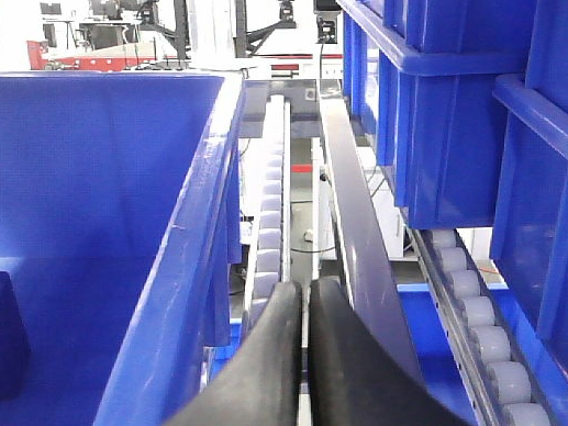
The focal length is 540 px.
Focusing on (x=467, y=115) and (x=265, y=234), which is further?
(x=265, y=234)

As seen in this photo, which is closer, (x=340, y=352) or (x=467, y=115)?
(x=340, y=352)

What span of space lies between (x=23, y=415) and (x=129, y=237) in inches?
7.04

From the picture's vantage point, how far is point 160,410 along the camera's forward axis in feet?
0.49

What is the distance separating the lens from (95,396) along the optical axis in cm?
36.0

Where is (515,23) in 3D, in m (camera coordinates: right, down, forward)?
(0.190, -0.155, 0.434)

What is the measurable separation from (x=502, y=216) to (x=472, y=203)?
0.05 meters

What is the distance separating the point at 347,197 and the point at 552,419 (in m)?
0.27

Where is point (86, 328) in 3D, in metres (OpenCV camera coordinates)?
(-0.148, 0.087, 0.420)

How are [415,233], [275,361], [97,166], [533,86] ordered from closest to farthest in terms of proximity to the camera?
[275,361] < [533,86] < [97,166] < [415,233]

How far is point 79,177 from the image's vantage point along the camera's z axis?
0.47m

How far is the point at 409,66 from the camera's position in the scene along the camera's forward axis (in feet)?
1.45

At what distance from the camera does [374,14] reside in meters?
0.65

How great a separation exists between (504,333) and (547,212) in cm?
9.8

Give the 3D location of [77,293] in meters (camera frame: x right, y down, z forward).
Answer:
(-0.169, 0.066, 0.459)

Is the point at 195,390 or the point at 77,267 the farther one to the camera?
the point at 77,267

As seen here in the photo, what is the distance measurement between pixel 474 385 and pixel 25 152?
39.6cm

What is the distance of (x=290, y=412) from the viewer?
73 mm

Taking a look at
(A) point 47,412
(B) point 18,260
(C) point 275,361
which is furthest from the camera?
(B) point 18,260

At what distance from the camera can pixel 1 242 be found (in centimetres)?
49.9

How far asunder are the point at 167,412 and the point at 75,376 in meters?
0.26

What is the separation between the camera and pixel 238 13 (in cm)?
216.2

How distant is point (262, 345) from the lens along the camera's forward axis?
8.8cm
